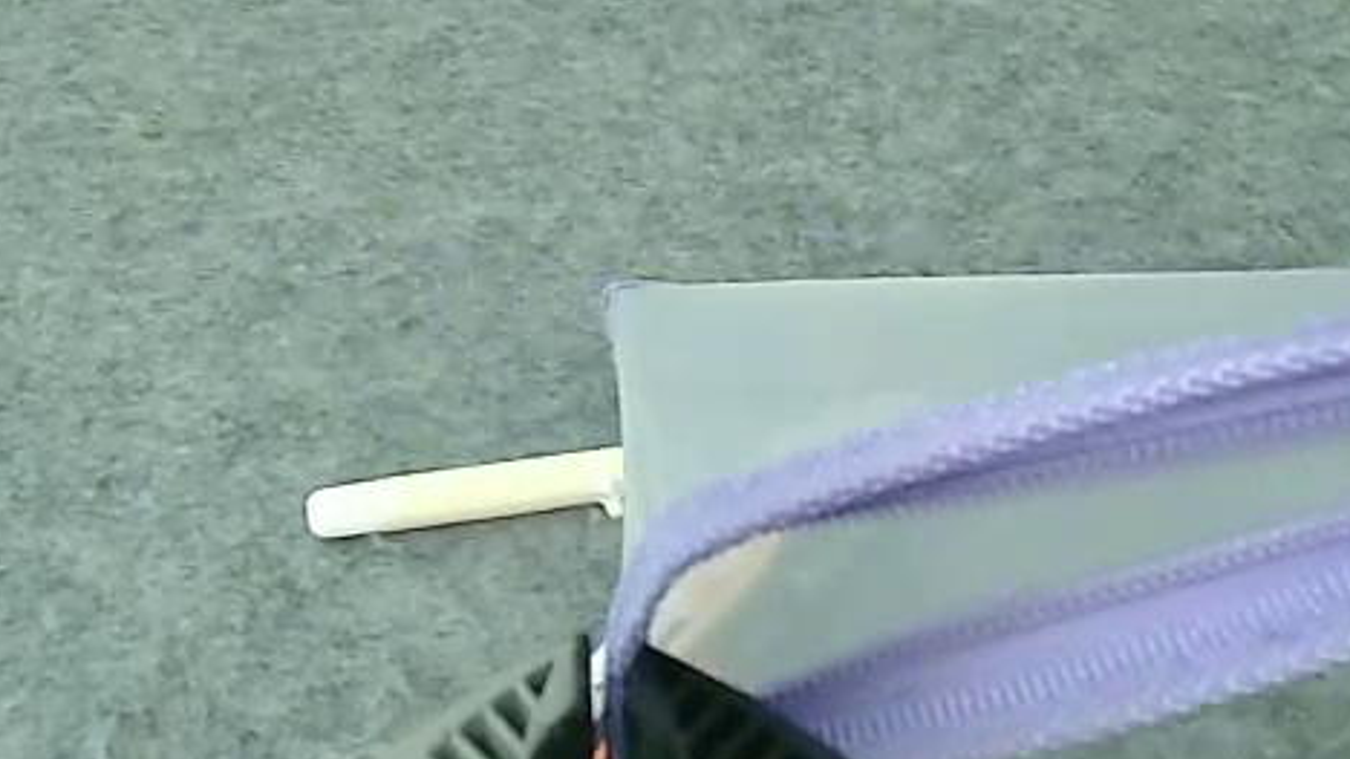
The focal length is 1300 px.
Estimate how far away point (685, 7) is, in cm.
41.7
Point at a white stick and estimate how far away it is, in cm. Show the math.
Location: (462, 494)
Edges: (303, 506), (620, 482)
Size in pixels = √((620 - 303)² + (506 - 482)²) = 318 px
Actual size ≈ 6.8 cm
Distance from the camera = focal length × actual size / size in pixels = 1300 × 6.8 / 318 = 27.8 cm
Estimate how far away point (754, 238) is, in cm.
35.5
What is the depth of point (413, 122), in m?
0.370
